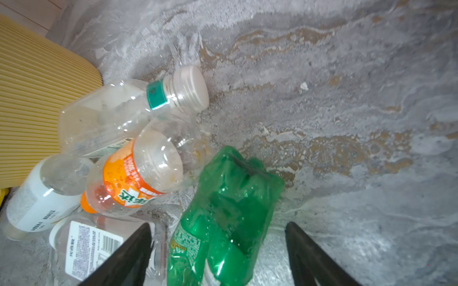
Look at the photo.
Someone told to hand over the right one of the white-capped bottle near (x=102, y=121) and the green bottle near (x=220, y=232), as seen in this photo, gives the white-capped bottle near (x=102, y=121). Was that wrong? Yes.
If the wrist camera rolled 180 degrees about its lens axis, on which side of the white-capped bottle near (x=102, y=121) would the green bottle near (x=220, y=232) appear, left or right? Left.
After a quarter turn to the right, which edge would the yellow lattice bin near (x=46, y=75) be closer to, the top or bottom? Top.
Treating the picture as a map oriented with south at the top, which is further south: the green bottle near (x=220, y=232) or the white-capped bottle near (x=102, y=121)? The white-capped bottle.
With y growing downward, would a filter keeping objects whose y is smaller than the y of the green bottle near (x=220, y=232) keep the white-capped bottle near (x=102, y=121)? Yes.
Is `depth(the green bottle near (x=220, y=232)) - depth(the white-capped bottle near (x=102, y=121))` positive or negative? Negative.
